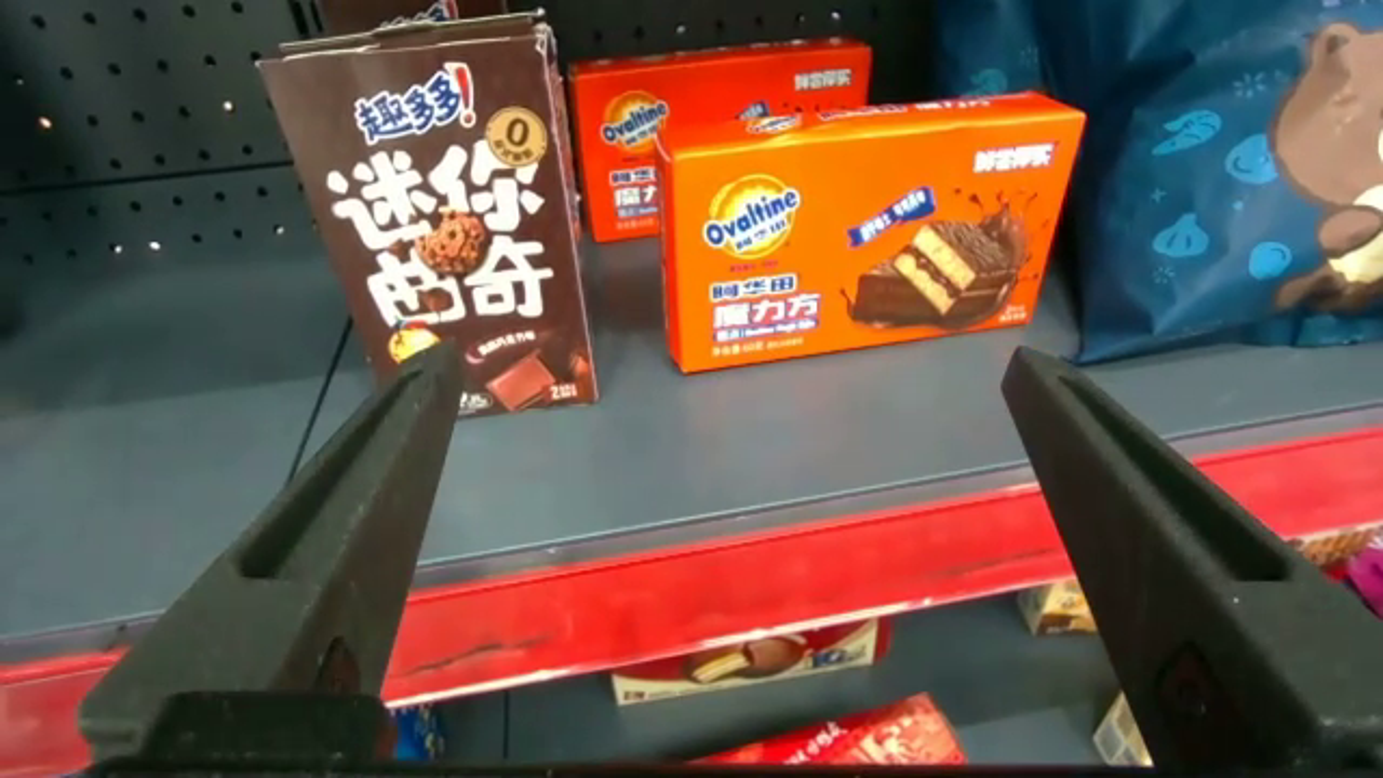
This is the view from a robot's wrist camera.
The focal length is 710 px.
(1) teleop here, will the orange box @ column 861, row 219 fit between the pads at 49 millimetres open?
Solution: No
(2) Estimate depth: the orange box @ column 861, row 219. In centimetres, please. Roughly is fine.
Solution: Maybe 29 centimetres.
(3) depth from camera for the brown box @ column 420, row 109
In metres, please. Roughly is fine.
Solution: It's roughly 0.23 metres from the lens.
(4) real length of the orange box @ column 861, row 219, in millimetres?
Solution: Around 170 millimetres long.
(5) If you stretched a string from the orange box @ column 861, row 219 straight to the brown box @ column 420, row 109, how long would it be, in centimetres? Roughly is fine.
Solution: approx 17 centimetres
